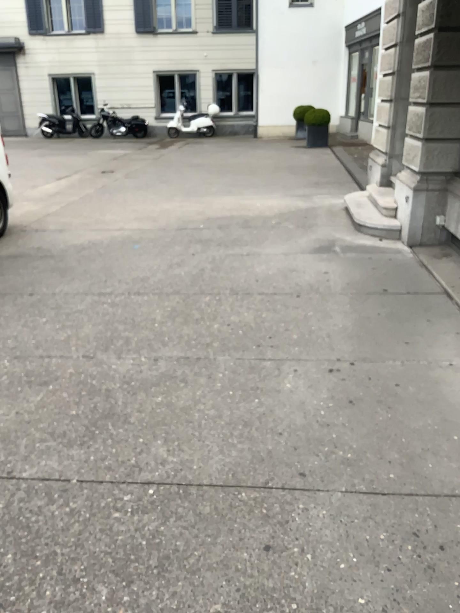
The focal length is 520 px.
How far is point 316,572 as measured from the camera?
1.75m

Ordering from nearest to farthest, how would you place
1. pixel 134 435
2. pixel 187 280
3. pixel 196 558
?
pixel 196 558
pixel 134 435
pixel 187 280

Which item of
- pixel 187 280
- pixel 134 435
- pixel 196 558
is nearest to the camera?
pixel 196 558

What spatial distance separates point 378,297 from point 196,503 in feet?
8.45

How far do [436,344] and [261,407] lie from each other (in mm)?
1334

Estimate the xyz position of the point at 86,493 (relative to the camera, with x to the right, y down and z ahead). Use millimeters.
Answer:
(-598, 811, 2160)

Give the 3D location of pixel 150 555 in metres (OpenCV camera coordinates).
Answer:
(-0.28, 0.92, 1.86)

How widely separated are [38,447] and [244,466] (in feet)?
3.29

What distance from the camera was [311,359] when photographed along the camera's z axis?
3.20 metres

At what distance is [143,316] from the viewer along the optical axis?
395 cm

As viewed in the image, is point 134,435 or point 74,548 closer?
point 74,548

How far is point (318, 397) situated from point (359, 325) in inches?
40.1

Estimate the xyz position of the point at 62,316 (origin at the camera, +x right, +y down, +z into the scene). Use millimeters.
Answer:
(-1298, 127, 4016)

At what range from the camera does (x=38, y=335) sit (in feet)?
12.1

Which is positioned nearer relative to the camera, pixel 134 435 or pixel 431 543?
pixel 431 543

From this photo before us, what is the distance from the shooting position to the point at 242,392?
286 centimetres

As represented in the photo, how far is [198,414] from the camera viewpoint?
2.68m

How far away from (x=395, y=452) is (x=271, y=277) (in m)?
2.50

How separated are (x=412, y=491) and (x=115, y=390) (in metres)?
1.65

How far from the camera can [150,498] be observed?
2125 mm

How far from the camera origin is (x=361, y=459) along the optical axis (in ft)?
7.52

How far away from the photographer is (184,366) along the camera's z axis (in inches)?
125
